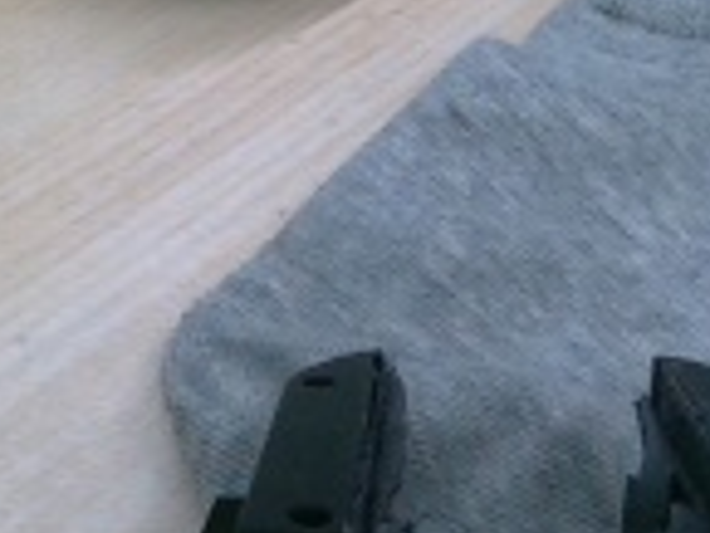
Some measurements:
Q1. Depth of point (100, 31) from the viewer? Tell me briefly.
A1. Roughly 0.149 m from the viewpoint.

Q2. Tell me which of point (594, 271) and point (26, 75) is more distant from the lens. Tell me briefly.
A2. Point (26, 75) is further away.

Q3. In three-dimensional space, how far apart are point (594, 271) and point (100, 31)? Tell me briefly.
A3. roughly 0.074 m

